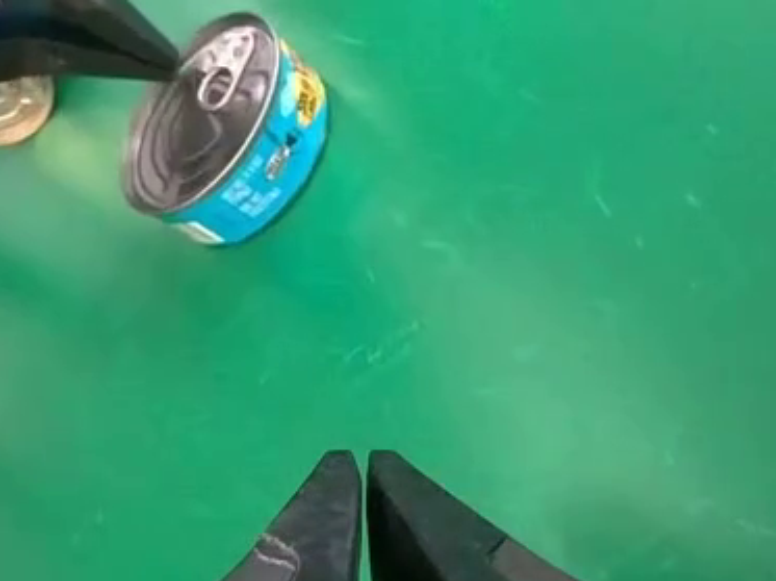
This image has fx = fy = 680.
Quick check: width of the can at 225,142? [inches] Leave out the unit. 3.0
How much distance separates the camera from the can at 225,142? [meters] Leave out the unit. 0.239
